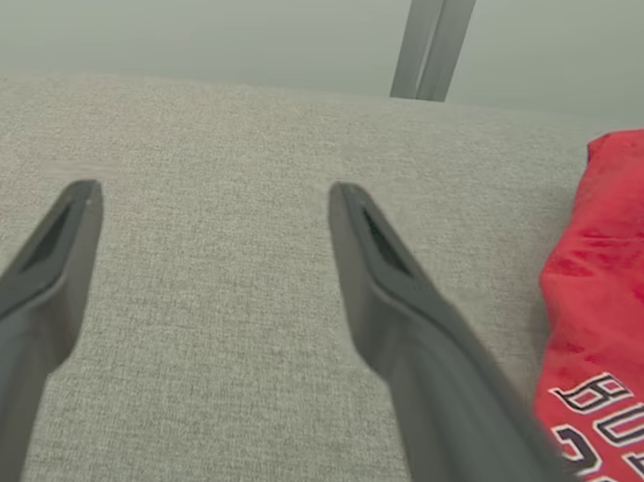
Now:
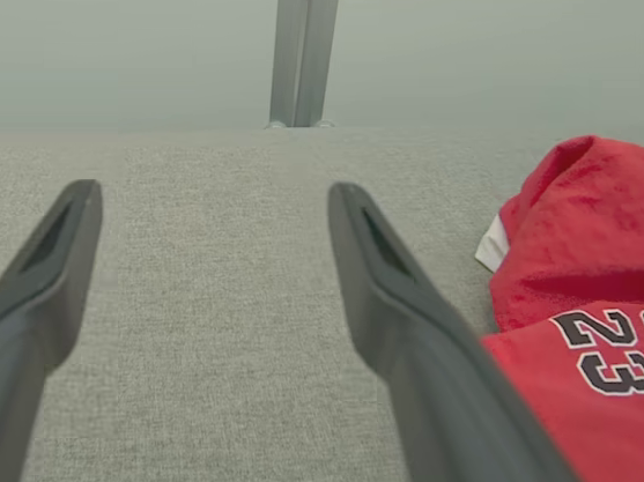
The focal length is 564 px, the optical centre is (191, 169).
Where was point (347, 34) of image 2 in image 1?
[486, 13]
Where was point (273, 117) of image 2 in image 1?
[396, 85]
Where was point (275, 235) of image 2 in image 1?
[411, 189]
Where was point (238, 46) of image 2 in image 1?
[370, 16]
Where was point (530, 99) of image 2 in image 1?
out of view
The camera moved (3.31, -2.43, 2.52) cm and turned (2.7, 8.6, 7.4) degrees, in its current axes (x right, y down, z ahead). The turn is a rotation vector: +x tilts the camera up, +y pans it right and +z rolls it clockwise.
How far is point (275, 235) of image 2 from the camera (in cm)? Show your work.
Match in image 1: (411, 189)
Lens distortion: small
Without the rotation = (411, 189) rotated by (-2.7, -8.6, -7.4) degrees = (321, 192)
Disparity in x = 321 - 275 = 46 px
Pixels from centre = 321 - 191 = 130 px
Depth = (focal length · move right - pixels from centre · move ahead) / disparity = (564 · 3.31 - 130 · 2.52) / 46 = (1866.84 - 327.6) / 46 = 1539.24 / 46 = 33.5 cm
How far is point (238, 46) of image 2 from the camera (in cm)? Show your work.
Match in image 1: (370, 16)
Lens distortion: small
Without the rotation = (370, 16) rotated by (-2.7, -8.6, -7.4) degrees = (261, 33)
Disparity in x = 261 - 238 = 23 px
Pixels from centre = 261 - 191 = 70 px
Depth = (focal length · move right - pixels from centre · move ahead) / disparity = (564 · 3.31 - 70 · 2.52) / 23 = (1866.84 - 176.4) / 23 = 1690.44 / 23 = 73.5 cm
